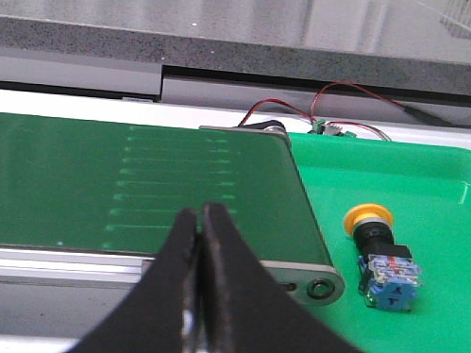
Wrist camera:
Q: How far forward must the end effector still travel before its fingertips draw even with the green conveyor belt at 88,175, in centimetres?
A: Something like 18.6 cm.
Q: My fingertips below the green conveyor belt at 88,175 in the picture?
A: Yes.
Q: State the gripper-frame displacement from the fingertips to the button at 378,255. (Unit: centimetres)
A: Roughly 12.4 cm right, 13.5 cm down and 17.1 cm forward.
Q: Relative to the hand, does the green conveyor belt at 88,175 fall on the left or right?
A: The green conveyor belt at 88,175? left.
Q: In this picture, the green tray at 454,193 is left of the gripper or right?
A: It's right for the green tray at 454,193.
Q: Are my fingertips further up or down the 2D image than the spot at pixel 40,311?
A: The fingertips are further up in the 2D image.
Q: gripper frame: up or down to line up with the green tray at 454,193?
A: In the gripper frame, pointing straight at the green tray at 454,193 requires the gripper to move down.
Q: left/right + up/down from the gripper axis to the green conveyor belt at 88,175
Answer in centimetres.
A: The sideways and vertical offset from the gripper's axis to the green conveyor belt at 88,175 is 7.7 cm left and 7.8 cm down.
